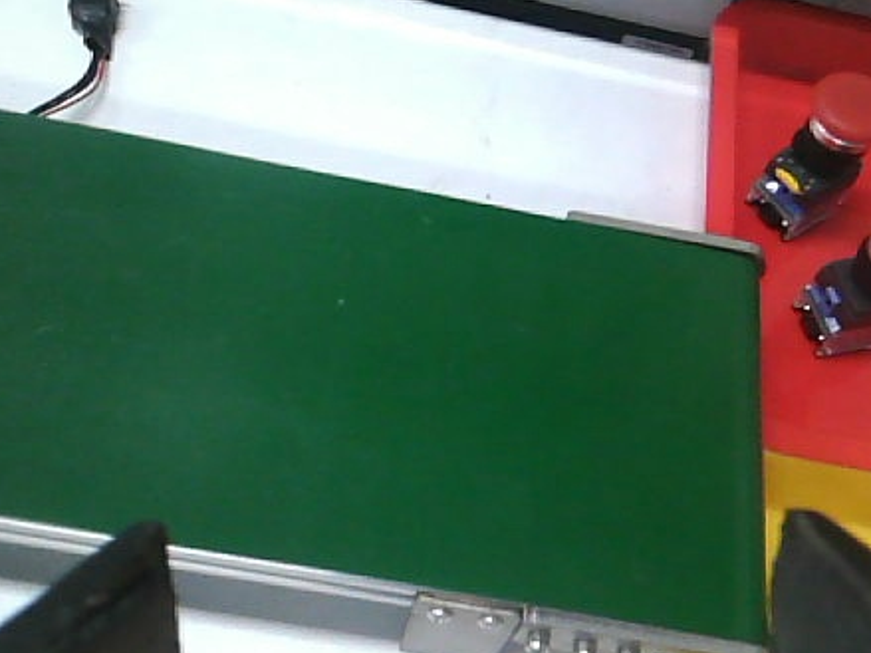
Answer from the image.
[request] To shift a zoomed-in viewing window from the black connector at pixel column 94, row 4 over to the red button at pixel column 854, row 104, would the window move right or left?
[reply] Right
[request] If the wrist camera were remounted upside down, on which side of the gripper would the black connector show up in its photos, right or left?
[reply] Right
